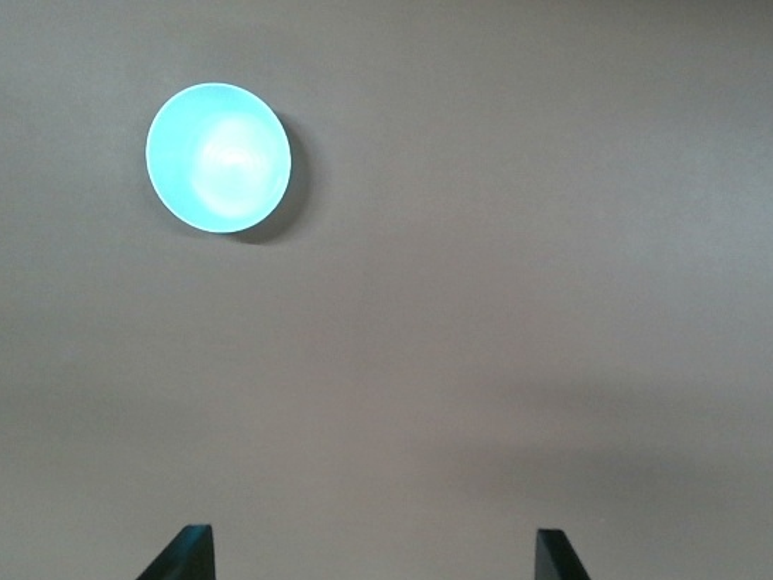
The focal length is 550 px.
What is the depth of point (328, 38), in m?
0.476
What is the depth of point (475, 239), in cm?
51.1
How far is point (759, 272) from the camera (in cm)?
52.2
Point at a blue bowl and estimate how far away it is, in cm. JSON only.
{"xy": [219, 156], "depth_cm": 48.7}
